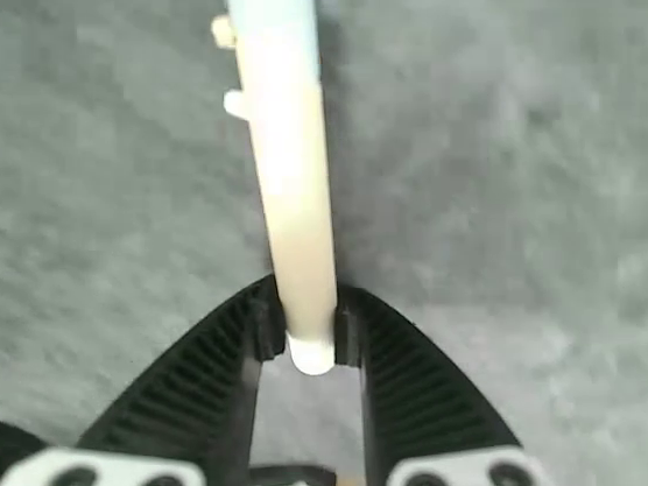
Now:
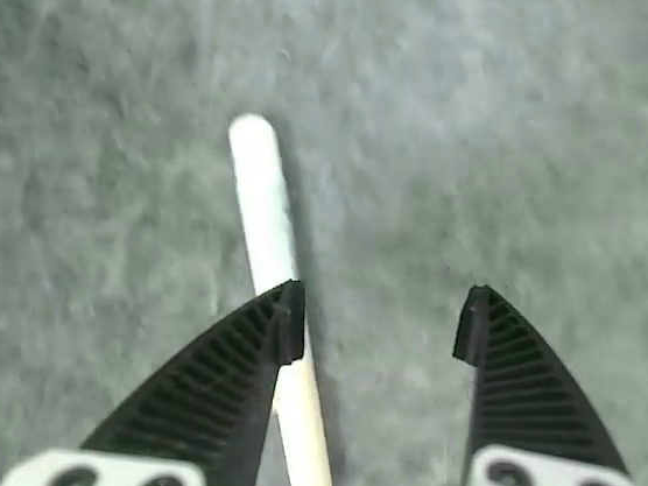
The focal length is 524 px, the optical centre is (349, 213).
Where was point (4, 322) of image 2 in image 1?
[82, 18]
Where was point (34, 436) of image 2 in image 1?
[121, 209]
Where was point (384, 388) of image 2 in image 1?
[644, 215]
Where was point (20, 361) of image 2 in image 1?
[107, 93]
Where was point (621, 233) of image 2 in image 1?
out of view
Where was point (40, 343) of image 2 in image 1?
[144, 66]
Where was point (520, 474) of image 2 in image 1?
on the gripper
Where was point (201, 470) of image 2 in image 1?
on the gripper
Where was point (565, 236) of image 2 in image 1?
out of view
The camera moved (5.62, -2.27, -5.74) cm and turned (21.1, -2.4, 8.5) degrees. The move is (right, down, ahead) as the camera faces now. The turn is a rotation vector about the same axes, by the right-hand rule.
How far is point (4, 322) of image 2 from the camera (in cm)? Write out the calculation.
Same point in image 1: (82, 18)
Lens distortion: small
Corrected for the turn = (82, 18) rotated by (-21.1, 2.4, -8.5) degrees = (111, 257)
Parallax in x = 111 - 4 = 107 px
Pixels from centre = 111 - 349 = -238 px
Depth = (focal length * move right - pixels from centre * move ahead) / parallax = (524 * 5.62 - (-238) * (-5.74)) / 107 = (2944.88 - 1366.12) / 107 = 1578.76 / 107 = 14.8 cm
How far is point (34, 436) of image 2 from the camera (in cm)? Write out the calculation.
Same point in image 1: (121, 209)
Lens distortion: small
Corrected for the turn = (121, 209) rotated by (-21.1, 2.4, -8.5) degrees = (147, 444)
Parallax in x = 147 - 34 = 113 px
Pixels from centre = 147 - 349 = -202 px
Depth = (focal length * move right - pixels from centre * move ahead) / parallax = (524 * 5.62 - (-202) * (-5.74)) / 113 = (2944.88 - 1159.48) / 113 = 1785.4 / 113 = 15.8 cm
